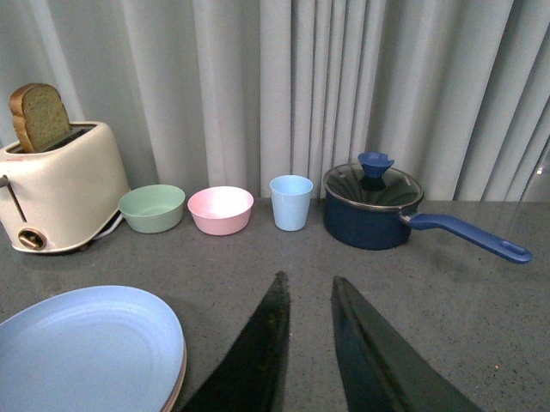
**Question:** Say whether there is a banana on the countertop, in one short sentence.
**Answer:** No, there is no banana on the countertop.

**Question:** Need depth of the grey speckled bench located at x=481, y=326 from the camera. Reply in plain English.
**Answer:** The z-distance from the camera to the grey speckled bench located at x=481, y=326 is 43.5 cm.

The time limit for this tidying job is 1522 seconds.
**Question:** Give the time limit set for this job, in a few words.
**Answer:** 1522 seconds

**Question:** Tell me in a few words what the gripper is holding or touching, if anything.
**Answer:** Nothing

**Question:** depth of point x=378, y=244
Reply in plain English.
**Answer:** The depth of point x=378, y=244 is 56.5 cm.

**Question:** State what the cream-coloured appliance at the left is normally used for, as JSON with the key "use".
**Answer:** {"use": "toasting bread"}

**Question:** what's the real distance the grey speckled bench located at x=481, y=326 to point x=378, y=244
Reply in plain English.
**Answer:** The distance from the grey speckled bench located at x=481, y=326 to point x=378, y=244 is 18.6 cm.

